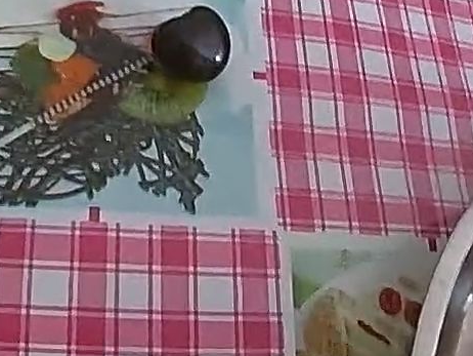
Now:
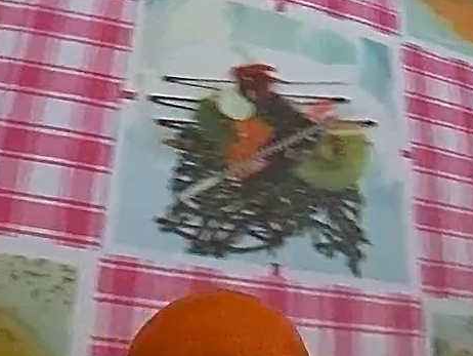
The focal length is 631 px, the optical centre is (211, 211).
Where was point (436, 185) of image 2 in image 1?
[299, 106]
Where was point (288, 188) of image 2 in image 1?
[113, 125]
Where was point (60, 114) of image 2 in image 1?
out of view
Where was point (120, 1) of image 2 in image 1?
out of view
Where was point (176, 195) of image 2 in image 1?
out of view
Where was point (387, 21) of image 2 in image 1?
out of view
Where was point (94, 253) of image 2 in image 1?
out of view
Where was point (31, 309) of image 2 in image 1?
out of view
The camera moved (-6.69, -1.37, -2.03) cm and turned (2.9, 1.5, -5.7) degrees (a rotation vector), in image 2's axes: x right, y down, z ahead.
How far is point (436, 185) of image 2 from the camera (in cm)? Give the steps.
Match in image 1: (299, 106)
Lens distortion: too large to triangulate
Estimated depth ≈ 26.0 cm
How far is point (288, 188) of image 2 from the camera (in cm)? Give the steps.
Match in image 1: (113, 125)
Lens distortion: small
Corrected for the turn = (113, 125) rotated by (-2.9, -1.5, 5.7) degrees = (104, 147)
Disparity in x = 104 − 288 = -184 px
Pixels from centre = 104 − 211 = -107 px
Depth = (focal length × move right − pixels from centre × move ahead) / disparity = (631 × (-6.69) − (-107) × (-2.03)) / (-184) = (-4221.39 − 217.21) / (-184) = -4438.6 / (-184) = 24.1 cm
